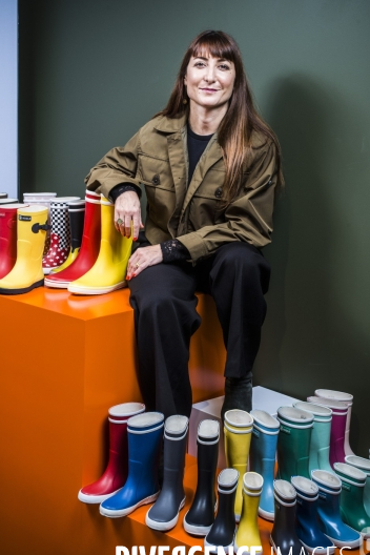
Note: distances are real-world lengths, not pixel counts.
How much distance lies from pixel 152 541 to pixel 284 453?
1.46 ft

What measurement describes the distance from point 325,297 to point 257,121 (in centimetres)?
69

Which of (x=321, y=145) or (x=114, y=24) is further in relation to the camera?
(x=114, y=24)

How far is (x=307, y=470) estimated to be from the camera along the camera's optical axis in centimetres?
203

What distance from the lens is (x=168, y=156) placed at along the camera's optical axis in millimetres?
2468

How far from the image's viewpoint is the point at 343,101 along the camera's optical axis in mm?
2438

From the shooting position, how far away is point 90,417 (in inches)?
83.6

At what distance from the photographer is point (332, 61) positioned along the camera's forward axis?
8.05ft

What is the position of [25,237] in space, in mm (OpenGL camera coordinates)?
(-544, 138, -2383)

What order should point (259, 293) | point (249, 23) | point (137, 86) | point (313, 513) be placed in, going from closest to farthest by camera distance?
1. point (313, 513)
2. point (259, 293)
3. point (249, 23)
4. point (137, 86)

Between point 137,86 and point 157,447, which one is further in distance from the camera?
point 137,86

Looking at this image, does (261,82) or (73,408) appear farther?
(261,82)

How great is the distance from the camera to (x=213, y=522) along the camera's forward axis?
184 cm

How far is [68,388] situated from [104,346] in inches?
6.7

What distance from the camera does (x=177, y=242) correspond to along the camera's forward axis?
2.32 m

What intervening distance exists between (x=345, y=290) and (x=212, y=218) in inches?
21.5

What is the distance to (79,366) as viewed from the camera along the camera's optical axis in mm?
2095

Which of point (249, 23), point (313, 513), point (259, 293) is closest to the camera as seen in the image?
point (313, 513)

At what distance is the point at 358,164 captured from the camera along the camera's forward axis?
2.42 m

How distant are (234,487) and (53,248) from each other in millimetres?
1197

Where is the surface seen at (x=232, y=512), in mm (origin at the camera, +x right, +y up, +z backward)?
(124, -610, -1832)

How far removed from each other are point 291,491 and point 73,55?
8.30 ft

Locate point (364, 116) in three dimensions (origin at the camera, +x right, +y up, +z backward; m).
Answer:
(0.61, 0.55, -2.39)
